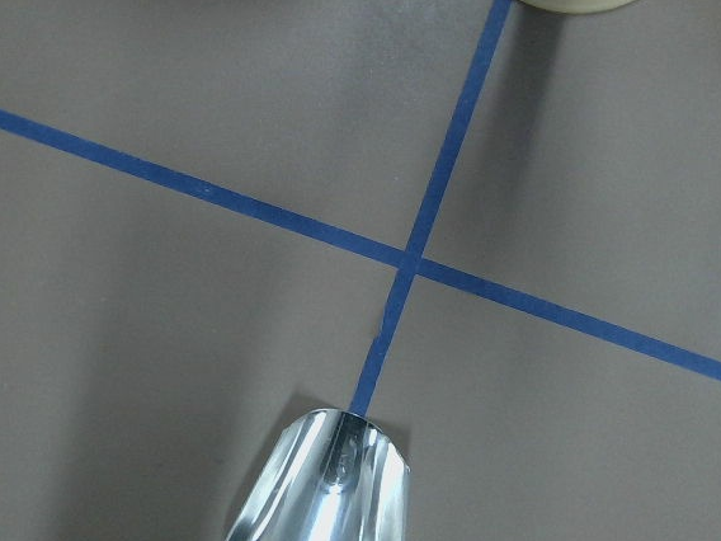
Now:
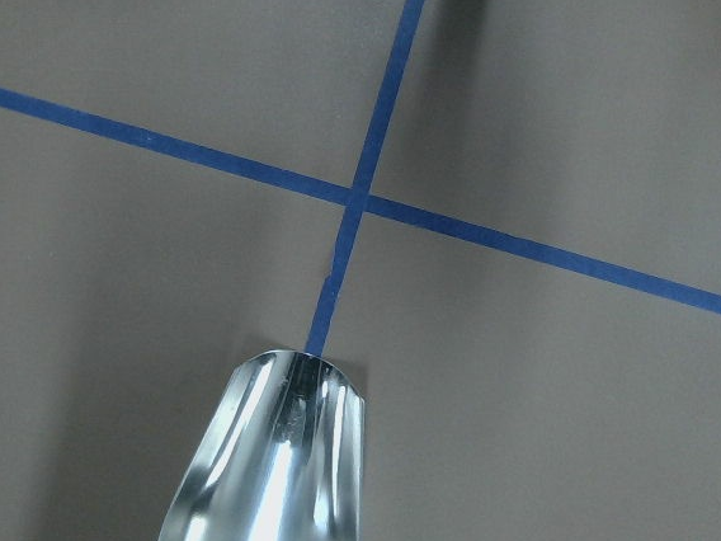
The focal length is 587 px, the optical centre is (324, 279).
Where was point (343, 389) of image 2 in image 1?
[387, 453]
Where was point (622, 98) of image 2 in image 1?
[679, 175]
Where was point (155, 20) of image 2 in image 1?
[219, 73]
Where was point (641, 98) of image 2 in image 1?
[698, 176]
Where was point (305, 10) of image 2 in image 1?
[369, 71]
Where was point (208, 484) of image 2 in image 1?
[253, 539]
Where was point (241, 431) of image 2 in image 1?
[287, 488]
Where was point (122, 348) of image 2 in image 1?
[169, 396]
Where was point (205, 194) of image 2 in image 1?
[259, 249]
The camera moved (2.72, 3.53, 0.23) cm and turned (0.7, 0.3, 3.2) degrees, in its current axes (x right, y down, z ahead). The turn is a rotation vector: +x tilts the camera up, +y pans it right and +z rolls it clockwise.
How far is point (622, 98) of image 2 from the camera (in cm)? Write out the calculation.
Match in image 1: (679, 175)
Lens distortion: small
With the camera's turn undone = (679, 175) rotated by (-0.7, -0.3, -3.2) degrees = (668, 163)
Disparity in y = 163 - 98 = 65 px
Pixels from centre = 163 - 279 = -116 px
Depth = (focal length * move down - pixels from centre * move ahead) / disparity = (587 * 3.53 - (-116) * 0.23) / 65 = (2072.11 - (-26.68)) / 65 = 2098.79 / 65 = 32.3 cm
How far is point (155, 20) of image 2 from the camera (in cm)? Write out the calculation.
Match in image 1: (219, 73)
Lens distortion: small
With the camera's turn undone = (219, 73) rotated by (-0.7, -0.3, -3.2) degrees = (205, 87)
Disparity in y = 87 - 20 = 67 px
Pixels from centre = 87 - 279 = -192 px
Depth = (focal length * move down - pixels from centre * move ahead) / disparity = (587 * 3.53 - (-192) * 0.23) / 67 = (2072.11 - (-44.16)) / 67 = 2116.27 / 67 = 31.6 cm
